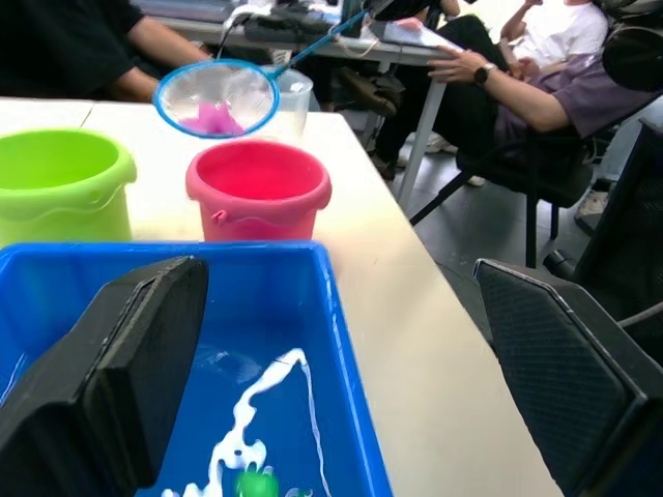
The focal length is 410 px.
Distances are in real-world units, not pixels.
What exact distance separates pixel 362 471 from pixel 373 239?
276 mm

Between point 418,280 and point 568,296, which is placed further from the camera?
point 418,280

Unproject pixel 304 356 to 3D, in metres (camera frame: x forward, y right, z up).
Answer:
(0.267, -0.016, -0.069)

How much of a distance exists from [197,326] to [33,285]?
0.677 ft

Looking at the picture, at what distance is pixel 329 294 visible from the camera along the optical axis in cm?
23.7

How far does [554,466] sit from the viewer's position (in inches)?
2.79

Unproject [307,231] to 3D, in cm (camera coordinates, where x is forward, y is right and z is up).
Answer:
(31.1, -1.7, 1.4)

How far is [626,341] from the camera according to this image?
6.4 cm

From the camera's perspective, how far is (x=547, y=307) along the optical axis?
0.072 m

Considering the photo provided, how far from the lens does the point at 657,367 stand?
2.38 inches

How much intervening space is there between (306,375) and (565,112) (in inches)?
43.19

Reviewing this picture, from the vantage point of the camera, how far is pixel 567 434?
6.8cm

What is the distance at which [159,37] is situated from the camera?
0.972 meters

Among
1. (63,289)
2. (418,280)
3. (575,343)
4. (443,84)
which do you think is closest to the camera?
(575,343)

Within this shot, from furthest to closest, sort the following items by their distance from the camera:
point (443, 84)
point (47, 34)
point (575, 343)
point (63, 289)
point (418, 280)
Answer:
1. point (443, 84)
2. point (47, 34)
3. point (418, 280)
4. point (63, 289)
5. point (575, 343)

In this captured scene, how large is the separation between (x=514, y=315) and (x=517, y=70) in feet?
5.129

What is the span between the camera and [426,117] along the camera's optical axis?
51.70 inches

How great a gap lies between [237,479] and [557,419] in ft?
0.568

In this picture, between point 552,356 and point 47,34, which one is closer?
point 552,356

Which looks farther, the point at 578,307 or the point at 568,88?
the point at 568,88

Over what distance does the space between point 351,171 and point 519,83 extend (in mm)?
786

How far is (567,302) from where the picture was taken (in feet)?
0.231

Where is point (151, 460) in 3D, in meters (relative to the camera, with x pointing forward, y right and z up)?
(0.067, -0.029, -0.035)
